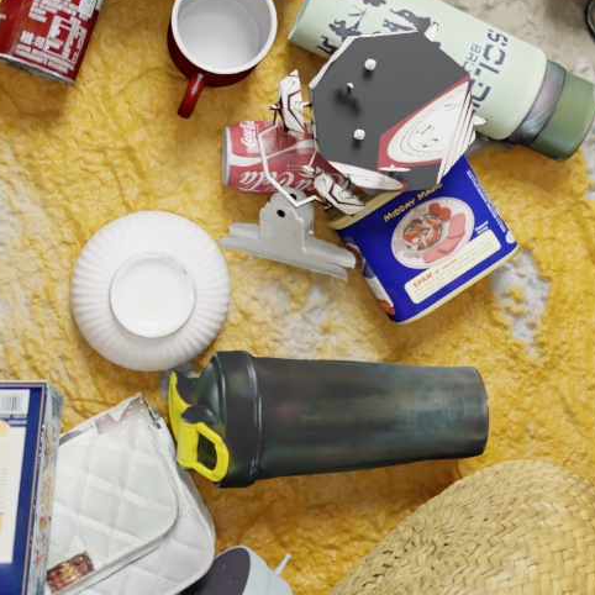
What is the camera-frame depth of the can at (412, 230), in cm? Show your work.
Edge pixels: (364, 280), (492, 202)
True size across the line of sight ≈ 11.2 cm
Size in pixels = √((492 - 364)² + (280 - 202)²) = 150 px
Focal length ≈ 1130 px
Distance from the camera = focal length · true size / size in pixels = 1130 · 11.2 / 150 = 84.4 cm
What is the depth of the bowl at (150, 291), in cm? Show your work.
Edge pixels: (150, 210), (150, 372)
True size across the line of sight ≈ 11.5 cm
Size in pixels = 372 - 210 = 162 px
Distance from the camera = focal length · true size / size in pixels = 1130 · 11.5 / 162 = 80.2 cm
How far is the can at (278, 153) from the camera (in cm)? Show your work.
Edge pixels: (221, 163), (324, 163)
True size across the line of sight ≈ 7.5 cm
Size in pixels = 324 - 221 = 103 px
Distance from the camera = focal length · true size / size in pixels = 1130 · 7.5 / 103 = 82.3 cm
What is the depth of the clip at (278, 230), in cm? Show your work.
Edge pixels: (231, 223), (355, 257)
True size across the line of sight ≈ 9.2 cm
Size in pixels = √((355 - 231)² + (257 - 223)²) = 129 px
Distance from the camera = focal length · true size / size in pixels = 1130 · 9.2 / 129 = 80.6 cm
